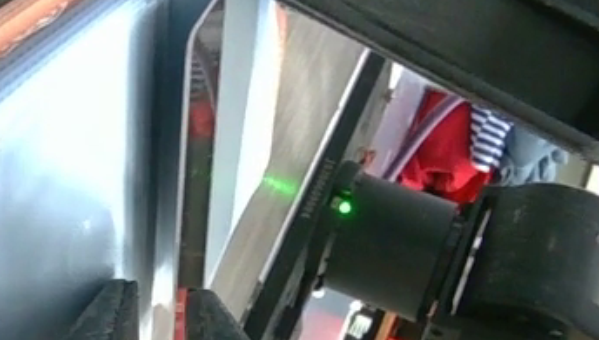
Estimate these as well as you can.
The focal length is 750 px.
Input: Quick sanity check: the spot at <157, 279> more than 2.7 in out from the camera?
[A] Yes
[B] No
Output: [A]
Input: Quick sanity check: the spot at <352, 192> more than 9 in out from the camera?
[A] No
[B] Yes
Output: [B]
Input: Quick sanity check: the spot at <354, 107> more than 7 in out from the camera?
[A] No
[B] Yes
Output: [B]
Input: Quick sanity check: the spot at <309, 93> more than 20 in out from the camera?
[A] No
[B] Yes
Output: [A]
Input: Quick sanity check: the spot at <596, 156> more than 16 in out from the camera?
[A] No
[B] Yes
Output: [A]
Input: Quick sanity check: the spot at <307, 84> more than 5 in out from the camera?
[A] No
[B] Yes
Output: [B]
